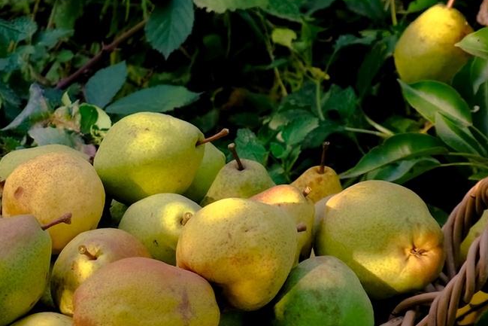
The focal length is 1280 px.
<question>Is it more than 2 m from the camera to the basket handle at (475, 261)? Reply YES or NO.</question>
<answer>NO</answer>
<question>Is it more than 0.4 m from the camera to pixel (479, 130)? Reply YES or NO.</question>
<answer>YES</answer>
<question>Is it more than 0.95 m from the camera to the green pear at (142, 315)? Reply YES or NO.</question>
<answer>NO</answer>
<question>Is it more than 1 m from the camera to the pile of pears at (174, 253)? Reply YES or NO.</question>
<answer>NO</answer>
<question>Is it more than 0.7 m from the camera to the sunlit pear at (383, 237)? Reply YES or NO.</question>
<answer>YES</answer>
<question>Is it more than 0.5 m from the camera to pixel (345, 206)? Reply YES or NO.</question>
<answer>YES</answer>
